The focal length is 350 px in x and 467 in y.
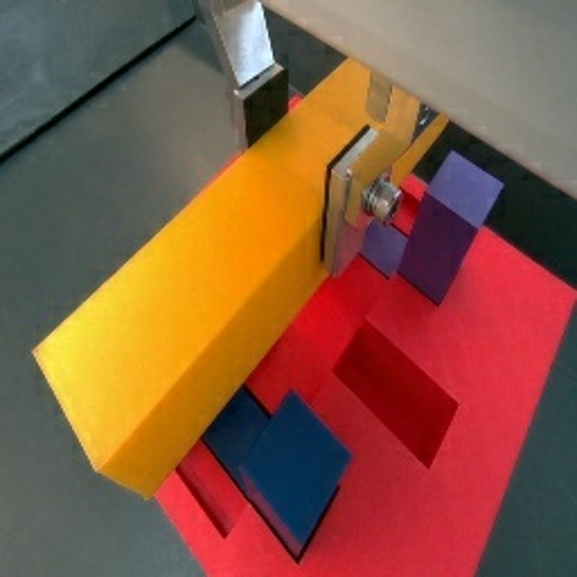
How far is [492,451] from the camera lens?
180 millimetres

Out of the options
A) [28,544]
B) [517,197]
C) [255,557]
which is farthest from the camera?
[517,197]

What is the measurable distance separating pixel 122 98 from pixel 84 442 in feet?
1.237

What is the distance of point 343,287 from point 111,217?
21.9 centimetres

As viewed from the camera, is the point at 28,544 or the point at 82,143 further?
the point at 82,143

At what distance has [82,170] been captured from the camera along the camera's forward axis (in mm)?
343

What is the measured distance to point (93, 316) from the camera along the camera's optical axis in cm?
9.9

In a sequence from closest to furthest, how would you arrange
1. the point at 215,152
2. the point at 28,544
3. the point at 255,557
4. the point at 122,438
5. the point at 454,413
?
the point at 122,438 → the point at 255,557 → the point at 454,413 → the point at 28,544 → the point at 215,152

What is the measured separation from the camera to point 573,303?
214 mm

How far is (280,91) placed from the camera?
134mm

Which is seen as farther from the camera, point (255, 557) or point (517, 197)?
point (517, 197)

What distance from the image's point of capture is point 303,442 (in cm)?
13.1

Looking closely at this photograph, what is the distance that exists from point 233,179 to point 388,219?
0.055 metres

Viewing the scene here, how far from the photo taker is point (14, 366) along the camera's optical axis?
0.859 feet

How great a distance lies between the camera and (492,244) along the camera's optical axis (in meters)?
0.232

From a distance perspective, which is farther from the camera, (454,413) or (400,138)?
(454,413)

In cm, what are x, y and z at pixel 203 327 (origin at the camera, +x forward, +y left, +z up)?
(9.8, 2.2, -0.8)

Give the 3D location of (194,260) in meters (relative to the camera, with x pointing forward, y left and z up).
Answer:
(0.108, 0.027, 0.006)

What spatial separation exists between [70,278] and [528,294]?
33.9 centimetres

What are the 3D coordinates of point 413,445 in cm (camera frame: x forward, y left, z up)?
(22.5, -8.5, -7.6)

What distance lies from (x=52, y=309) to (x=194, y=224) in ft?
0.753

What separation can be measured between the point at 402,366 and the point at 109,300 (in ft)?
0.551

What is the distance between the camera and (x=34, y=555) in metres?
0.213
